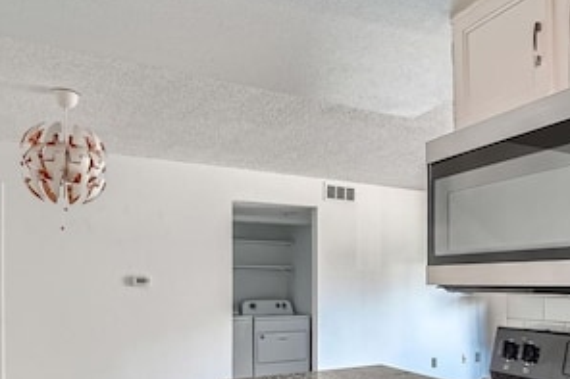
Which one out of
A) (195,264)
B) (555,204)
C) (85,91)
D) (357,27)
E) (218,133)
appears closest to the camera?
(555,204)

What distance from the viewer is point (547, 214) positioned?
1.12 meters

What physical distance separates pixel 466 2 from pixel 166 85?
6.16 feet

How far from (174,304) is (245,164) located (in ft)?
4.62

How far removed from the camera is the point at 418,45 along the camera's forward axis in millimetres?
2118

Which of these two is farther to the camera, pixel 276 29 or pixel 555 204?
pixel 276 29

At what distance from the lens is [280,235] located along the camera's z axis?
24.0ft

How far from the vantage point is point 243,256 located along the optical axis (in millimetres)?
7138

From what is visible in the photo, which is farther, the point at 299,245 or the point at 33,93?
the point at 299,245

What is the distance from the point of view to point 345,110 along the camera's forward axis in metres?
3.36

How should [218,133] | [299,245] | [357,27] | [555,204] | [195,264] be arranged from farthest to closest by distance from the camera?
[299,245] > [195,264] > [218,133] > [357,27] > [555,204]

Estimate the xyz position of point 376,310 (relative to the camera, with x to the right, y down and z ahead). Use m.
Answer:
(1.04, 1.36, 5.78)

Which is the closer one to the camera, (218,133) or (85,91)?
(85,91)

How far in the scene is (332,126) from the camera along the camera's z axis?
3.72m

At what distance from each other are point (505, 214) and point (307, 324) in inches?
182

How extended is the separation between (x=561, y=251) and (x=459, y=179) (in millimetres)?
396

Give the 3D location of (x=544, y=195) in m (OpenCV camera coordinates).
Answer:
(0.58, 0.01, 1.13)

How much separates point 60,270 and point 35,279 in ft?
0.61

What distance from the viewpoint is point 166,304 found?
190 inches

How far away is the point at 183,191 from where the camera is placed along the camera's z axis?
5.02m

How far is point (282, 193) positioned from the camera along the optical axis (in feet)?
17.8

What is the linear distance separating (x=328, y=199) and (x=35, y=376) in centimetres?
304

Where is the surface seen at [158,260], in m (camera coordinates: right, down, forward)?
(-1.06, 0.65, 4.86)
